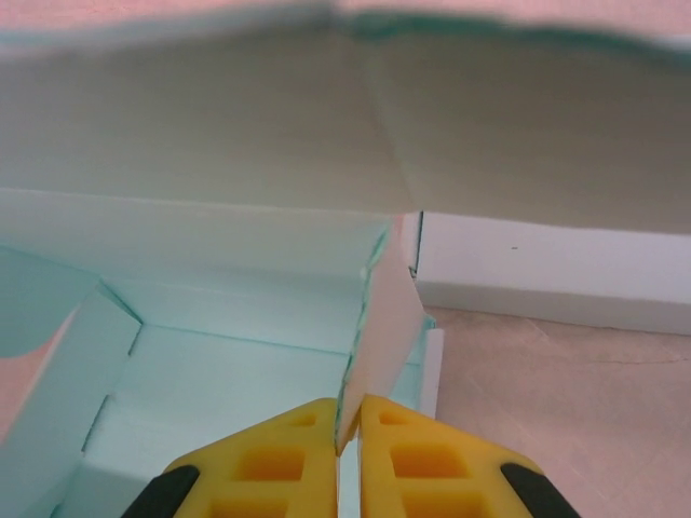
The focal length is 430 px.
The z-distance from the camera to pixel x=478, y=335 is 17.8 cm.
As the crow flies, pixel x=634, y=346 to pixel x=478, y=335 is 5.8 cm.
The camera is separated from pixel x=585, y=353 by 16.6 cm.
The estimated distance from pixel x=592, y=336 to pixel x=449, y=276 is 7.0 cm.
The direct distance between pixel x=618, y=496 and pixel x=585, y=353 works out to 5.0 cm.
